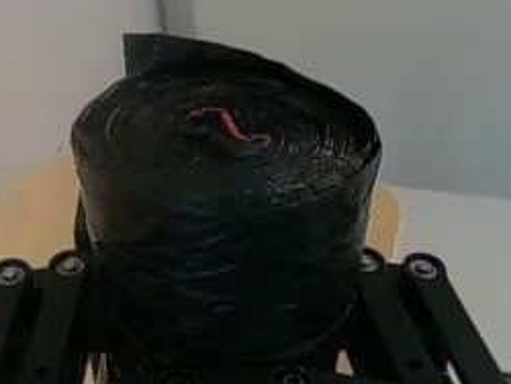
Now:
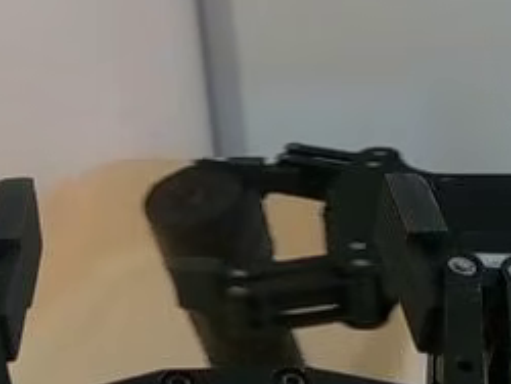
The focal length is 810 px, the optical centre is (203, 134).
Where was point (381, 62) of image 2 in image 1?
[343, 51]
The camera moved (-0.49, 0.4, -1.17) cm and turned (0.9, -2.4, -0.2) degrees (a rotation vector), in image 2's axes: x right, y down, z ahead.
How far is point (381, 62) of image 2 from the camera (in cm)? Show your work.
Same point in image 1: (343, 51)
Lens distortion: small
With the camera's turn undone = (343, 51) rotated by (-0.9, 2.4, 0.2) degrees = (378, 64)
Shift in x = 378 - 381 = -3 px, too small to triangulate
Depth ~ 81.6 cm
